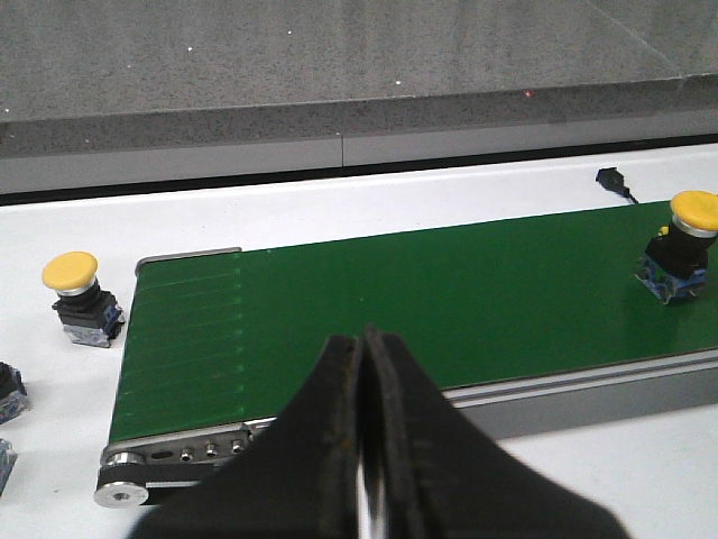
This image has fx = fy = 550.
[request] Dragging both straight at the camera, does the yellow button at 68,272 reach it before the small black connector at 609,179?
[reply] yes
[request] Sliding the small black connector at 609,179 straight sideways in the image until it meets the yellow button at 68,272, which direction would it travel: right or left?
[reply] left
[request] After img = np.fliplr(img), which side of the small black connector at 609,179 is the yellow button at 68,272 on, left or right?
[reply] right
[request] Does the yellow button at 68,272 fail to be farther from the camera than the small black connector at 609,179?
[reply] yes
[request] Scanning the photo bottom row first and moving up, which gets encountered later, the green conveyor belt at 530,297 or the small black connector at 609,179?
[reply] the small black connector
